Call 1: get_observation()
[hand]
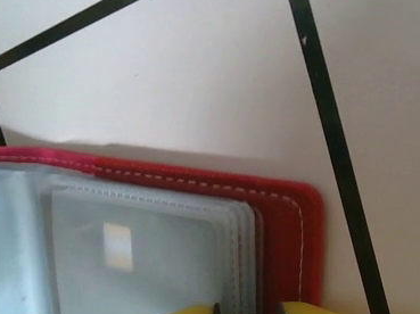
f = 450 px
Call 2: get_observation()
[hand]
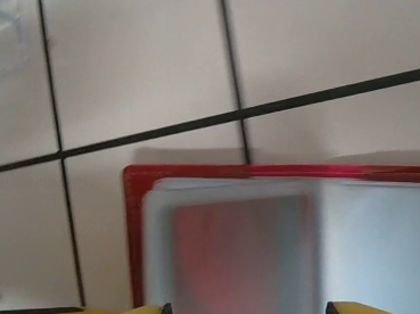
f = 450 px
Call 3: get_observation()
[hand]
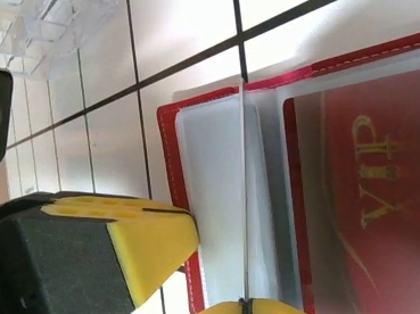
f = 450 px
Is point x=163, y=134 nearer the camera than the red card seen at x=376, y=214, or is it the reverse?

the red card seen at x=376, y=214

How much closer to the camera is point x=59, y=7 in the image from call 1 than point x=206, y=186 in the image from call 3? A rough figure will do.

6 cm

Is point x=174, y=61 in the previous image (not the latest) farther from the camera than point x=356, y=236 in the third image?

yes

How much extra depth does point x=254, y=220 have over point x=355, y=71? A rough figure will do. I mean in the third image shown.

3 cm

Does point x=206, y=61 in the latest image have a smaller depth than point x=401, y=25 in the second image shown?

no

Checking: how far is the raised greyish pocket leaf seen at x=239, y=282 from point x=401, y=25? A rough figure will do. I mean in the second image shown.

11 cm

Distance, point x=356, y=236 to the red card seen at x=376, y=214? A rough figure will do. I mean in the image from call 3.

1 cm

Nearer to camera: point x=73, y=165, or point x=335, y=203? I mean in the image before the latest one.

point x=335, y=203

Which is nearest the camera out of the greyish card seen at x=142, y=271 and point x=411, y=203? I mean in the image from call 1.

point x=411, y=203

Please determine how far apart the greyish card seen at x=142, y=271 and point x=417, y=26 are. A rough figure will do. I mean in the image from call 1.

8 cm

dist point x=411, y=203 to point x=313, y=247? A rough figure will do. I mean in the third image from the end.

2 cm

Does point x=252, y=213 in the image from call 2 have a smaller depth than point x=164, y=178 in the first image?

no

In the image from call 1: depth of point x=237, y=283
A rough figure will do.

10 cm

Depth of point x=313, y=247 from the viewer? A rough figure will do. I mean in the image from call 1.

9 cm

